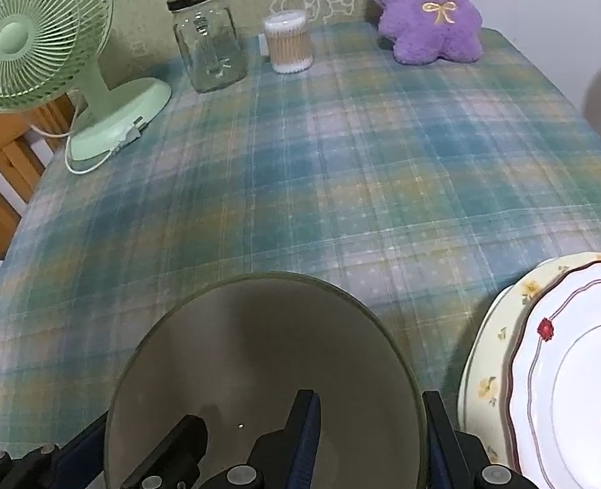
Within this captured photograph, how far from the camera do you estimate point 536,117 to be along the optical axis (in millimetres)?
346

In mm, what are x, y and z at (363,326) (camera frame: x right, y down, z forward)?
(20, 26, 120)

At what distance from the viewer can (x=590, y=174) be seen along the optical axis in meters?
0.28

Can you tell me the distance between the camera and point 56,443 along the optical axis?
22.6cm

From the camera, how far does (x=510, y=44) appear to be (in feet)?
1.54

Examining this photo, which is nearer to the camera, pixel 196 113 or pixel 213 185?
pixel 213 185

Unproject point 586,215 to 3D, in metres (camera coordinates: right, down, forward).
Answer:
(0.236, -0.034, 0.257)

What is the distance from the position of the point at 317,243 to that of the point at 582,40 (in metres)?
0.68

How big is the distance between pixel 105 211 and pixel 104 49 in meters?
0.35

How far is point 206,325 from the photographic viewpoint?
151mm

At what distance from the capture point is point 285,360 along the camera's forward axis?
0.15 meters

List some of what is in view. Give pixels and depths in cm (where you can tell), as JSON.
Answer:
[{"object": "olive bowl", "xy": [258, 377], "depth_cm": 15.2}, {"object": "green fan", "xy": [28, 36]}]

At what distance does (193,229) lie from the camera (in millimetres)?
321

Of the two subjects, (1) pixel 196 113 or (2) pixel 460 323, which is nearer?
(2) pixel 460 323

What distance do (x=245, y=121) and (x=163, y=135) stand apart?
10.8 centimetres

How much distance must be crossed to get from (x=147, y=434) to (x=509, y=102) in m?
0.45

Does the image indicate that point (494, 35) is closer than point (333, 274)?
No

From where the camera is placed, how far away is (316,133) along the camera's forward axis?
14.61 inches
